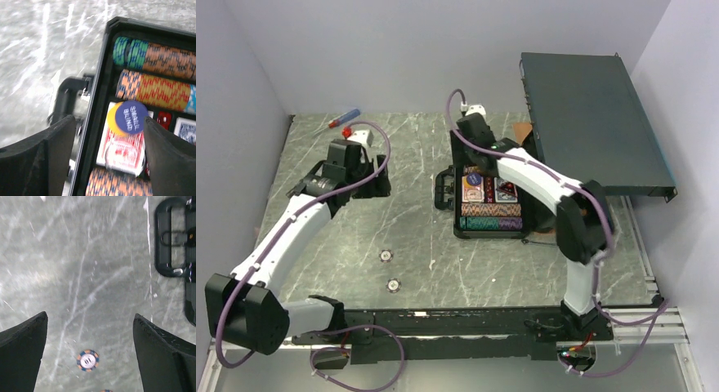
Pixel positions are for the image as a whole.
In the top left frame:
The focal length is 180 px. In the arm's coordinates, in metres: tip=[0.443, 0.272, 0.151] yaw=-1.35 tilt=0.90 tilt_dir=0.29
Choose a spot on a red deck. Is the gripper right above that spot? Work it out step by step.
Red deck: pixel (113, 140)
Going straight down, the gripper lands at: (118, 112)
Gap right in the picture ≈ -0.006 m
Gap up in the picture ≈ -0.041 m
Picture right, in the arm's axes = (cos(yaw), sin(yaw)) = (cos(-1.35), sin(-1.35)) = (0.219, -0.976)
Picture up, in the arm's axes = (-sin(yaw), cos(yaw)) = (0.976, 0.219)
Move = gap right × picture right + gap up × picture up = -0.006 × (0.219, -0.976) + (-0.041) × (0.976, 0.219) = (-0.041, -0.003) m
Target = tip + move = (0.443, 0.272) + (-0.041, -0.003) = (0.402, 0.269) m
Distance to move = √((-0.041)² + (-0.003)²) = 0.041 m
Lined up (within 0.02 m)? 0.041 ≥ 0.02, so no
